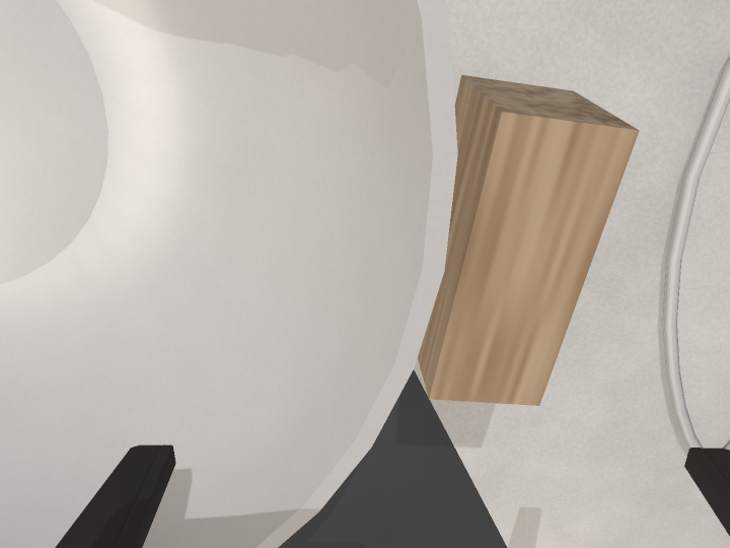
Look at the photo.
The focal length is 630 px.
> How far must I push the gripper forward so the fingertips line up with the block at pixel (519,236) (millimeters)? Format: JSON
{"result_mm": 21}
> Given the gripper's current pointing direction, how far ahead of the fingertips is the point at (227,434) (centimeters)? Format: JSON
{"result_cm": 1.6}
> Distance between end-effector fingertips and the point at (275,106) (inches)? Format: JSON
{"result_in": 2.4}
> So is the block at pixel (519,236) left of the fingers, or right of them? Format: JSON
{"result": "right"}
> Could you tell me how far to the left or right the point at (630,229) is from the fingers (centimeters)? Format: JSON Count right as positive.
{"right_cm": 4.9}
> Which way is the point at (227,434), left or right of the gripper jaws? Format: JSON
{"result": "left"}
